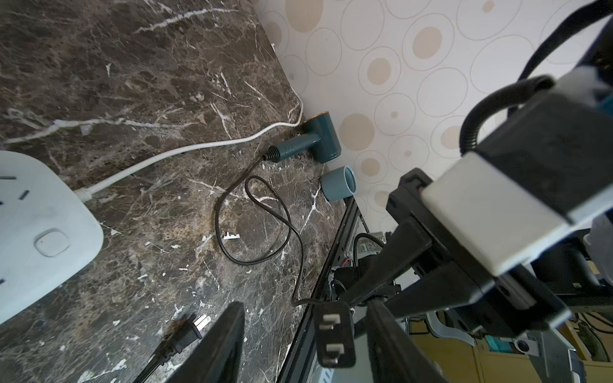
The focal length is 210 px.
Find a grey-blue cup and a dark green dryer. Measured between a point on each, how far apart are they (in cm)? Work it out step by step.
Grey-blue cup: pixel (339, 184), depth ≈ 54.7 cm
Dark green dryer: pixel (318, 139), depth ≈ 53.3 cm
Gap in the image plane ≈ 11.7 cm
Depth gap = 54.7 - 53.3 = 1.4 cm
Straight-line distance = √(gap in the image plane² + depth gap²) = √(11.7² + 1.4²) = 11.8 cm
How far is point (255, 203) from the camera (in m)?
0.372
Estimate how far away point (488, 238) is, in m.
0.064
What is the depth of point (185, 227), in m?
0.268
